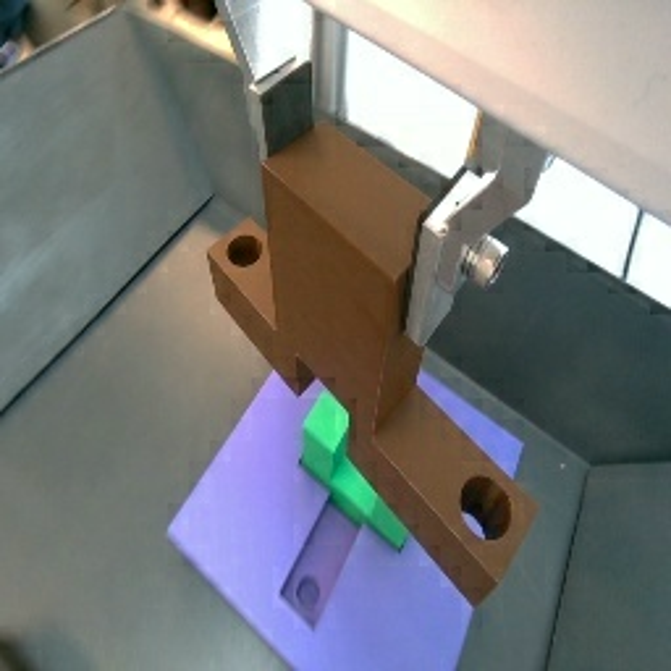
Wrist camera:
deeper object, the spot at (245, 106) vs the spot at (51, 509): the spot at (245, 106)
deeper object, the spot at (148, 572) vs the spot at (237, 412): the spot at (237, 412)
deeper object, the spot at (606, 538) vs the spot at (237, 572): the spot at (606, 538)
depth at the spot at (601, 491): 40.3 cm
